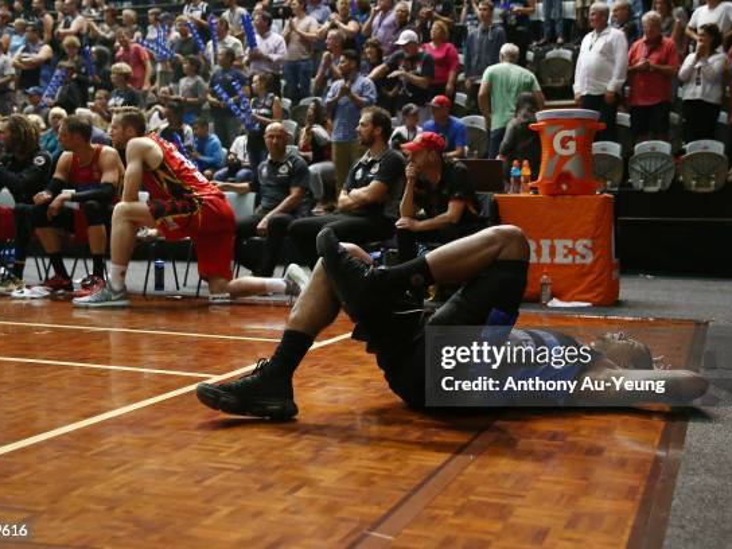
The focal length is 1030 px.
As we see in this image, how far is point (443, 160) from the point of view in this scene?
295 inches

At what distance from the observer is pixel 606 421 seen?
4.21 m

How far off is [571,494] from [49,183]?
6.98 meters

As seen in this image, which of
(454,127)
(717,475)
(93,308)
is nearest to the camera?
(717,475)

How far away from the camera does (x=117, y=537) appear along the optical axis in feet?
9.04

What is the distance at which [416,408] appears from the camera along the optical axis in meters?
4.41

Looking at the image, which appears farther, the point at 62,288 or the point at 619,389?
the point at 62,288

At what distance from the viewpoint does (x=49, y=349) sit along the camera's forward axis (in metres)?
6.03

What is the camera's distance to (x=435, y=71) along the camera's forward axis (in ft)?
40.1

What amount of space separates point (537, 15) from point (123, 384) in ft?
33.3

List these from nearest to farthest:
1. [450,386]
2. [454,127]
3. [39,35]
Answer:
[450,386] < [454,127] < [39,35]

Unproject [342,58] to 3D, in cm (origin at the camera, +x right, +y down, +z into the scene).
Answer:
(-27, -248, 1179)

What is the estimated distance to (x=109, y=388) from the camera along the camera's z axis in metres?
4.85

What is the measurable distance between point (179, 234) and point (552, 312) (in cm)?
304

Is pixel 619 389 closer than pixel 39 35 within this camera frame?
Yes

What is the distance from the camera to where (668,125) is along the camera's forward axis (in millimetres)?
11550

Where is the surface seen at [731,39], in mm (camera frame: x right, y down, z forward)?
(4069, -2616, 11497)

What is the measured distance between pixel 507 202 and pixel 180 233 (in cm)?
269

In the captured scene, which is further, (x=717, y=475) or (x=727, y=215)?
(x=727, y=215)

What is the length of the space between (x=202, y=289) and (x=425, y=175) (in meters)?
3.03

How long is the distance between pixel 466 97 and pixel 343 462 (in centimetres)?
993

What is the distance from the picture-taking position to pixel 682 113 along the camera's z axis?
11.6 meters

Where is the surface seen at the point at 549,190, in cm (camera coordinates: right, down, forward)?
(150, -69, 840)
